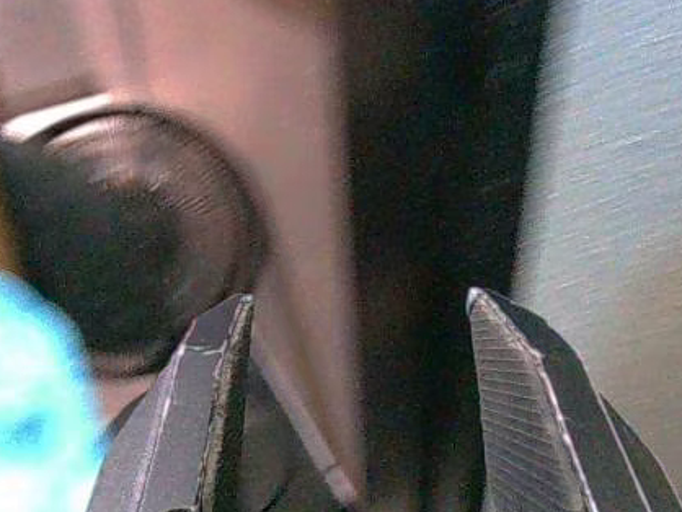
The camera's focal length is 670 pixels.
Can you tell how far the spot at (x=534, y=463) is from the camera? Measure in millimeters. Estimated at 83 millimeters.
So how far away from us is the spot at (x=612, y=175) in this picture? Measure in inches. It's 12.9 inches away.
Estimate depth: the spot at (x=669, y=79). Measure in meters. The camera is 0.304 meters from the spot at (x=669, y=79).
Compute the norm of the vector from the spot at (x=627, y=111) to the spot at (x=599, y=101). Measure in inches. My estimate is 0.7 inches.
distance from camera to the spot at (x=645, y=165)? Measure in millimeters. It's about 332 millimeters away.
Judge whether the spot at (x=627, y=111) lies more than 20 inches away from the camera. No
